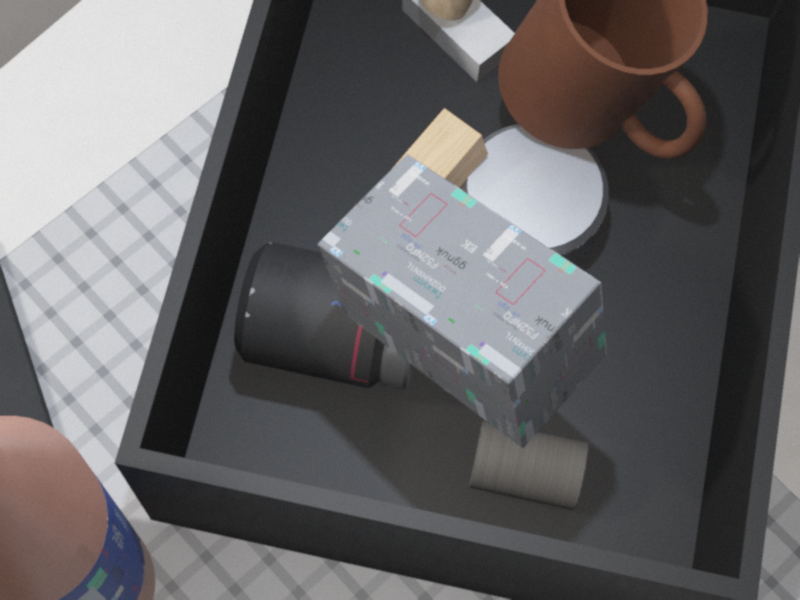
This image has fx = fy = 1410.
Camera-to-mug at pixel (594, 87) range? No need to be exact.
74 centimeters
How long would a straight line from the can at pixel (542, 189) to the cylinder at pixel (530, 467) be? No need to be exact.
16 centimeters
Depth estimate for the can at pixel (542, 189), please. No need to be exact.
80 centimeters
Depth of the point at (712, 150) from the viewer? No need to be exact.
85 centimeters
